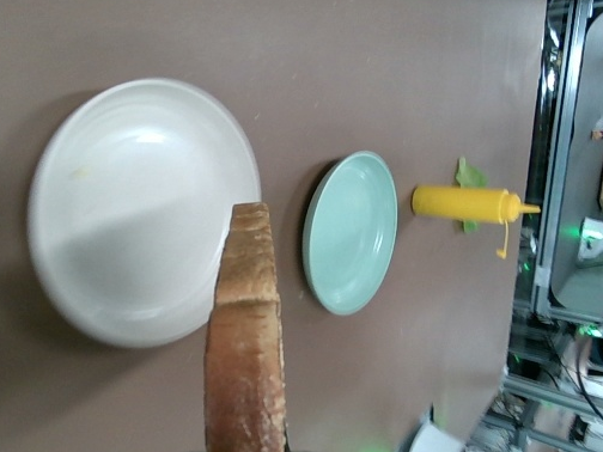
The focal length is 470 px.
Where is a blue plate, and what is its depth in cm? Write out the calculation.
Position in the image: (348, 233)
Edges: (336, 313), (363, 151)
Size in the image = √((363 - 336)² + (313 - 151)²) = 164 px
True size ≈ 20.0 cm
Depth = focal length · true size / size in the image = 470 · 20.0 / 164 = 57.3 cm
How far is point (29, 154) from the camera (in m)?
0.294
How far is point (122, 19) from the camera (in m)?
0.327
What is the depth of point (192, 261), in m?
0.396
